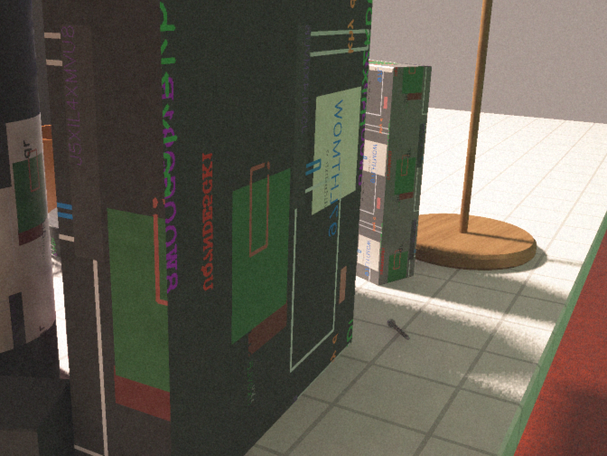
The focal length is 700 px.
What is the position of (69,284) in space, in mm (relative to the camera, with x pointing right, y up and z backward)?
(-95, -23, -281)

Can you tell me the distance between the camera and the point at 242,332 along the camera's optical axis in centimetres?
32.0

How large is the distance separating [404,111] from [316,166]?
185 mm

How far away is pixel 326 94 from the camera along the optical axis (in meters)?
0.363

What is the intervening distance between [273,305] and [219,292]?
0.055m

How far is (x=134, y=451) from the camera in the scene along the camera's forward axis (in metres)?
0.290

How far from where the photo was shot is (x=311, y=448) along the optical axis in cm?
35.2

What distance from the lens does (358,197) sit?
0.431 metres

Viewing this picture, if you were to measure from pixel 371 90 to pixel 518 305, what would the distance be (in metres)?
0.196

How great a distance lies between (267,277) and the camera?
33.5cm

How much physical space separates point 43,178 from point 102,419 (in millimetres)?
138

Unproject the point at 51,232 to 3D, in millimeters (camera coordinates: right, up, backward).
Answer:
(-212, -3, -582)

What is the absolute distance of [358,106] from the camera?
16.00 inches

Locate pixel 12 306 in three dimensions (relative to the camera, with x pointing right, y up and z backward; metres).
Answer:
(-0.147, -0.039, -0.349)

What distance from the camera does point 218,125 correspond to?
0.273 metres

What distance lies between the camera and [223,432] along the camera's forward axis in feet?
1.046

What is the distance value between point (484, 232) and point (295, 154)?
14.41 inches
